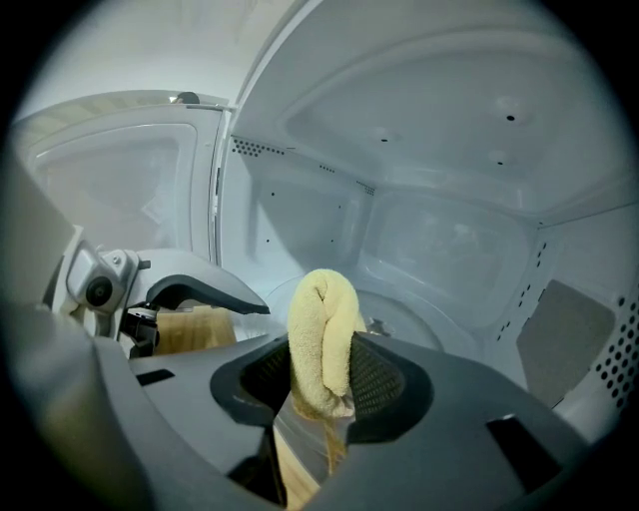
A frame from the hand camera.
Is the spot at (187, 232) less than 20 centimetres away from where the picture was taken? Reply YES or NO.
YES
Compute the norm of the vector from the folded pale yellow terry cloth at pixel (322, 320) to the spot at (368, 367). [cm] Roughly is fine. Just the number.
4
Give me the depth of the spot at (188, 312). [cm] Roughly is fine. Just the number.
16
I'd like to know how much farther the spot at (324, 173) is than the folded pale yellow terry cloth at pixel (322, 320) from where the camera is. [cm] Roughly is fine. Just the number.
12
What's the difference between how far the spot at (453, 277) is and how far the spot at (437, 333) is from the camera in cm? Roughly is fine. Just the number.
4
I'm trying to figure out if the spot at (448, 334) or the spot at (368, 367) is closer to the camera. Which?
spot at (368, 367)
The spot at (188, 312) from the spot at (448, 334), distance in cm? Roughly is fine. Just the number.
35
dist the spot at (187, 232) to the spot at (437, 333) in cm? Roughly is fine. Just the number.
32
